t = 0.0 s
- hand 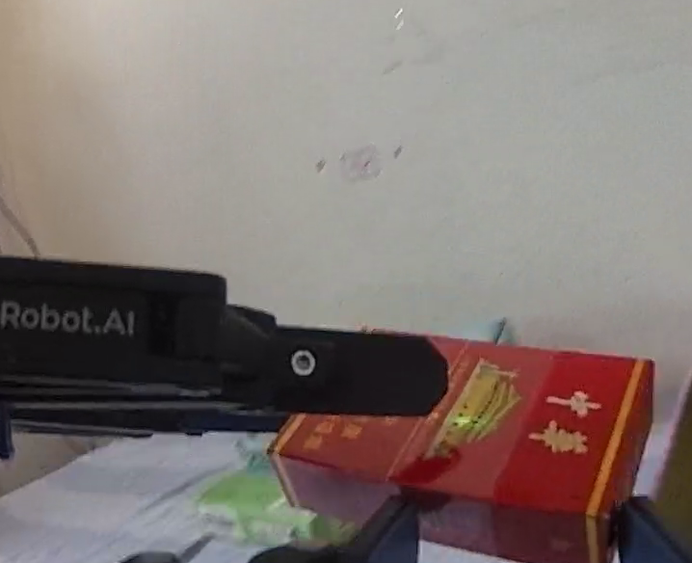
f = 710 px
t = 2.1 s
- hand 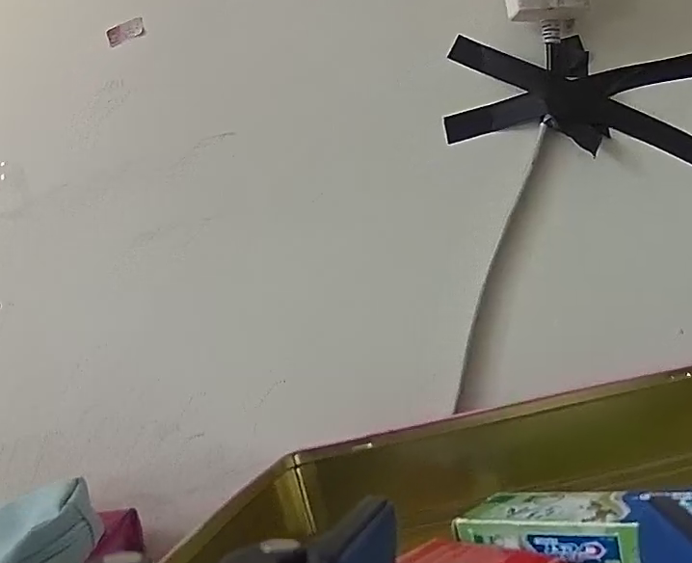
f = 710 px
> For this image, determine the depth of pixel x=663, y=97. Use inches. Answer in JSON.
{"result_in": 17.7}
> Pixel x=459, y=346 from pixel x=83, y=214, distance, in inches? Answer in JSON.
{"result_in": 12.0}
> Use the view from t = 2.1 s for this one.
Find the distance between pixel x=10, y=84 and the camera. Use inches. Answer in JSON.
{"result_in": 21.4}
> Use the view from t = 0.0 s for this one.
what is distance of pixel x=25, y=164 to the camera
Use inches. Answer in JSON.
{"result_in": 35.1}
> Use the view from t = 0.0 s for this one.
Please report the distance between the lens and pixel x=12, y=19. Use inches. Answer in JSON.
{"result_in": 33.6}
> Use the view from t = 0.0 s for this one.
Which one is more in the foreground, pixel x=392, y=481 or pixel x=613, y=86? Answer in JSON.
{"result": "pixel x=392, y=481"}
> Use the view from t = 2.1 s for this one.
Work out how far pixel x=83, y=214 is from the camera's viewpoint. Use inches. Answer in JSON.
{"result_in": 21.0}
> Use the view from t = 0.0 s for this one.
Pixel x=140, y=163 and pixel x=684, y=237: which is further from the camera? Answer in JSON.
{"result": "pixel x=140, y=163"}
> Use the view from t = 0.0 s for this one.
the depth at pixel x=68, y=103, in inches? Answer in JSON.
{"result_in": 32.0}
